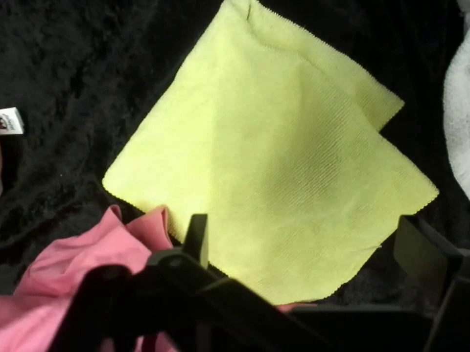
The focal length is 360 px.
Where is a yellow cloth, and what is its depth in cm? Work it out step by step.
Position in the image: (274, 146)
Edges: (170, 85), (389, 235)
Size in pixels = sqrt((389 - 170)^2 + (235 - 85)^2) = 265 px
Physical size: about 18.4 cm
Distance from the camera = focal length * physical size / size in pixels = 360 * 18.4 / 265 = 25.0 cm
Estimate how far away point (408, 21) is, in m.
0.248
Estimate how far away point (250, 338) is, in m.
0.078
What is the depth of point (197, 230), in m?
0.139
